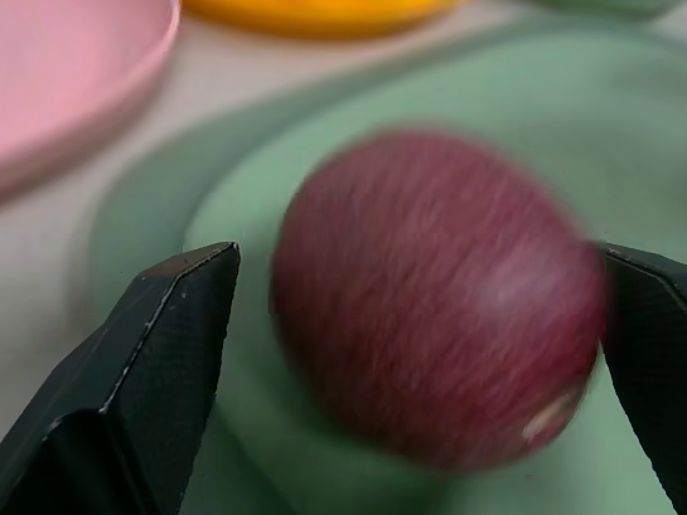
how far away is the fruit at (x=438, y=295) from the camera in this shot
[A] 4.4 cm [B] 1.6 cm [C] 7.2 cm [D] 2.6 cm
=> C
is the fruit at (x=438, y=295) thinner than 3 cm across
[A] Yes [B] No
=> B
